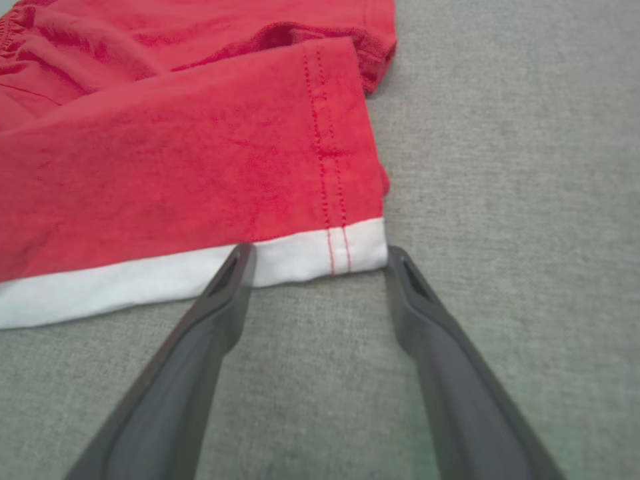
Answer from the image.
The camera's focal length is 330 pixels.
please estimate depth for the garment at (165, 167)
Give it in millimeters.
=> 110
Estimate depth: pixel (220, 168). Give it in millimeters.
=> 109
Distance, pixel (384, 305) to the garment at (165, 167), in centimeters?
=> 8.5
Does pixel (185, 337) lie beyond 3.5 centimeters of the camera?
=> Yes
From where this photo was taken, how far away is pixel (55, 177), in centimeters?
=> 11.1
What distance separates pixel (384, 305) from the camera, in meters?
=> 0.097
